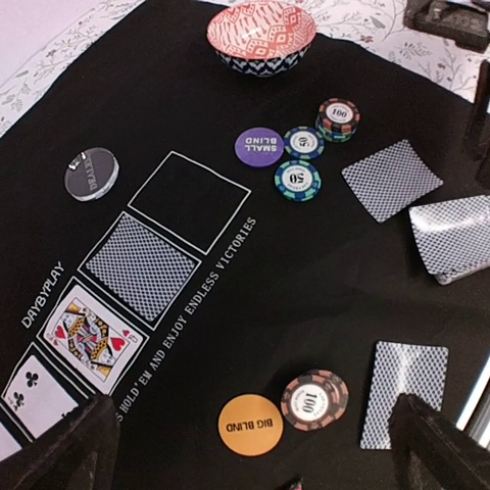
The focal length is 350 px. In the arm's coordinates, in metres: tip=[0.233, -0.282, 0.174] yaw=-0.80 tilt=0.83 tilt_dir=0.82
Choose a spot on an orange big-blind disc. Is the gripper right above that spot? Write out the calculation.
Orange big-blind disc: pixel (249, 419)
Going straight down, the gripper lands at: (264, 391)
Error right in the image: about -0.011 m
Error up in the image: about -0.021 m
Image right, in the arm's axes = (cos(yaw), sin(yaw)) = (cos(-0.80), sin(-0.80)) = (0.697, -0.717)
Image up, in the arm's axes = (-sin(yaw), cos(yaw)) = (0.717, 0.697)
Move = error right * image right + error up * image up = -0.011 * (0.697, -0.717) + (-0.021) * (0.717, 0.697) = (-0.023, -0.007) m
Goal = tip + move = (0.233, -0.282) + (-0.023, -0.007) = (0.210, -0.289) m
Length of the move = sqrt((-0.023)^2 + (-0.007)^2) = 0.024 m
Lined up (within 0.02 m)? 0.024 >= 0.02, so no
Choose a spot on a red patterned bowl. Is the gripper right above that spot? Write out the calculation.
Red patterned bowl: pixel (260, 38)
Going straight down, the gripper lands at: (264, 391)
Error right in the image: about 0.002 m
Error up in the image: about 0.378 m
Image right, in the arm's axes = (cos(yaw), sin(yaw)) = (cos(-0.80), sin(-0.80)) = (0.697, -0.717)
Image up, in the arm's axes = (-sin(yaw), cos(yaw)) = (0.717, 0.697)
Move = error right * image right + error up * image up = 0.002 * (0.697, -0.717) + 0.378 * (0.717, 0.697) = (0.272, 0.262) m
Goal = tip + move = (0.233, -0.282) + (0.272, 0.262) = (0.505, -0.020) m
Length of the move = sqrt(0.272^2 + 0.262^2) = 0.378 m
Lined up (within 0.02 m)? 0.378 >= 0.02, so no
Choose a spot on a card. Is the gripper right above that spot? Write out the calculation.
Card: pixel (93, 339)
Going straight down, the gripper lands at: (264, 391)
Error right in the image: about -0.143 m
Error up in the image: about 0.035 m
Image right, in the arm's axes = (cos(yaw), sin(yaw)) = (cos(-0.80), sin(-0.80)) = (0.697, -0.717)
Image up, in the arm's axes = (-sin(yaw), cos(yaw)) = (0.717, 0.697)
Move = error right * image right + error up * image up = -0.143 * (0.697, -0.717) + 0.035 * (0.717, 0.697) = (-0.075, 0.127) m
Goal = tip + move = (0.233, -0.282) + (-0.075, 0.127) = (0.158, -0.155) m
Length of the move = sqrt((-0.075)^2 + 0.127^2) = 0.147 m
Lined up (within 0.02 m)? 0.147 >= 0.02, so no
